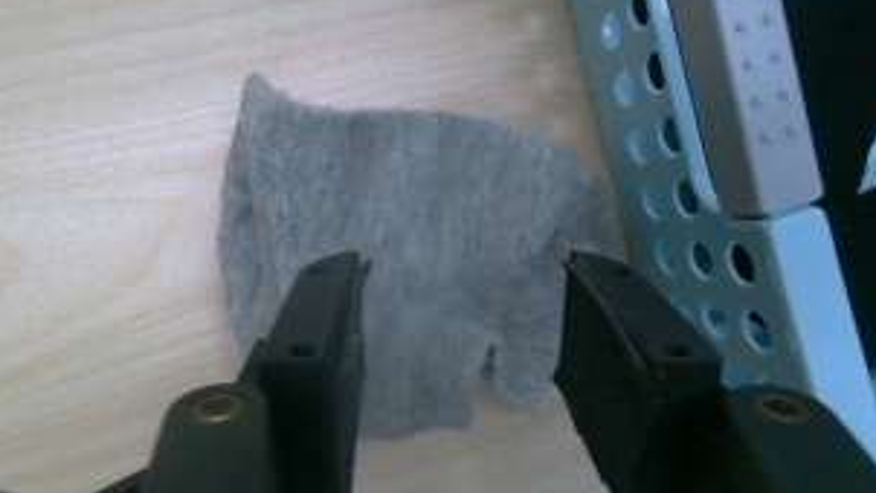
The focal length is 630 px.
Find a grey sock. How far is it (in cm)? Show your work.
Pixel: (413, 265)
Endpoints: (376, 438), (441, 114)
Span in pixels = √((441 - 376)² + (438 - 114)²) = 330 px
Actual span ≈ 8.1 cm
Distance = focal length × actual span / span in pixels = 630 × 8.1 / 330 = 15.5 cm
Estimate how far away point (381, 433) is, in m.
0.156
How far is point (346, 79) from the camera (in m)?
0.170
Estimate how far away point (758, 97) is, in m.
0.100
